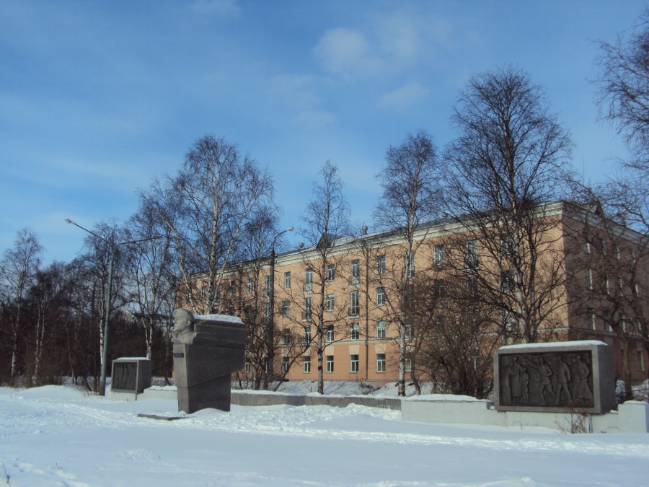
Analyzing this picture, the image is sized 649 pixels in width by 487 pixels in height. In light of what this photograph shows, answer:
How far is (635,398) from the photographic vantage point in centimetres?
2058

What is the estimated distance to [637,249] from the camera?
1958 centimetres

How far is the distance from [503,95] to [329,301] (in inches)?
1122

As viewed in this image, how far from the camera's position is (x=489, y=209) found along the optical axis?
20.1 m

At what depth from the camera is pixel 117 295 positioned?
4094cm

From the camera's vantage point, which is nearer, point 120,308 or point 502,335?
point 502,335

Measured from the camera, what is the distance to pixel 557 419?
1352 centimetres

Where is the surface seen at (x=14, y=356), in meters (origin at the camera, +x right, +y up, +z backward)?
(-23.64, -8.64, -46.06)

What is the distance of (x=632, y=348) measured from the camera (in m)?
40.3

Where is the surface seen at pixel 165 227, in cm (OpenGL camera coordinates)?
(-868, 87, -3294)

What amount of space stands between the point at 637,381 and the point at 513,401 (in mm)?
30887

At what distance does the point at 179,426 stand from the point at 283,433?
9.78 ft

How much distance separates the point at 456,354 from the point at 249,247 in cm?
1448

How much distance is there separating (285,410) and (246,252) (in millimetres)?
14347

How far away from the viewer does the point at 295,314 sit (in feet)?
162

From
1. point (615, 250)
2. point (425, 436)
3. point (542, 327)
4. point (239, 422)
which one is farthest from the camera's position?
point (542, 327)

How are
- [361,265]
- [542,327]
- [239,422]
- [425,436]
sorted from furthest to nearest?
[361,265]
[542,327]
[239,422]
[425,436]

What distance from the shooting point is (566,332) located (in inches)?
900

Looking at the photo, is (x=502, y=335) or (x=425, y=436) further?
(x=502, y=335)

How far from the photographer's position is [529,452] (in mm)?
9727

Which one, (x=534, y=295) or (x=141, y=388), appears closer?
(x=534, y=295)

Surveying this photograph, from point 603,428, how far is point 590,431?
0.98 ft

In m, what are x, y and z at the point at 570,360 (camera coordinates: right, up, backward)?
(5.56, -2.64, -13.62)
